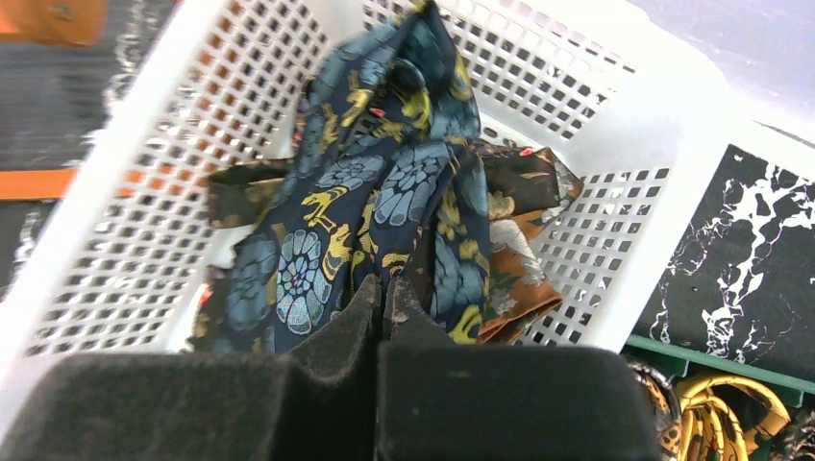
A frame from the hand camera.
The along-axis distance from the fingertips to the white basket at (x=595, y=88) works out to 13.3 cm.
The arm's lateral step to align the jaws with the white basket is 11.7 cm to the right.
The depth of the fabric at (x=711, y=436) is 23.9 cm.
Relative to the jaws, the side-to-side position of the fabric at (x=711, y=436) is 18.3 cm to the right.
